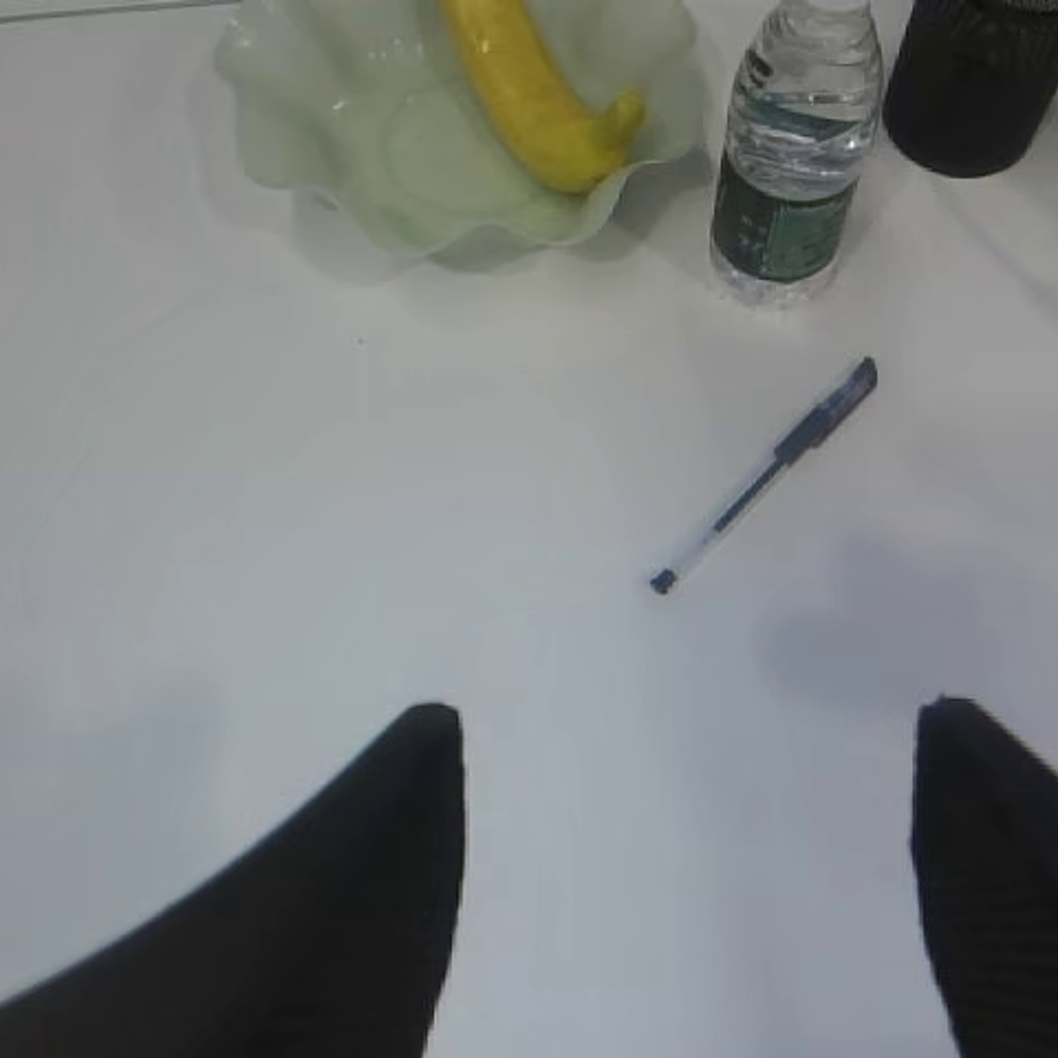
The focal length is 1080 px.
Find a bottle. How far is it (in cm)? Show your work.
Position in the image: (803, 120)
Edges: (726, 140), (862, 159)
Size in pixels = sqrt((862 - 726)**2 + (159 - 140)**2) = 137 px
True size ~ 5.5 cm
Depth = focal length * true size / size in pixels = 1080 * 5.5 / 137 = 43.4 cm
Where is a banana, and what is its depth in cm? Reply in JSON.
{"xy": [571, 144], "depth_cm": 48.8}
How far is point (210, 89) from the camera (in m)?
0.549
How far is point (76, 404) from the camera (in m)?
0.470
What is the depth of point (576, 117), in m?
0.497
